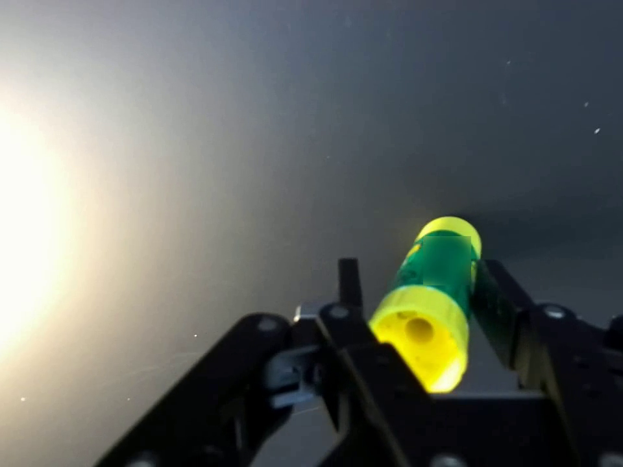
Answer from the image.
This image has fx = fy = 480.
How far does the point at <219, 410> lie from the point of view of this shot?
9.1 cm
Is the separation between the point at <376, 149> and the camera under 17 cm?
No
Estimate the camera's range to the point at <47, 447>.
33.8 cm
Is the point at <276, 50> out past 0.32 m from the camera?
No
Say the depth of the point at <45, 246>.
28.6 cm
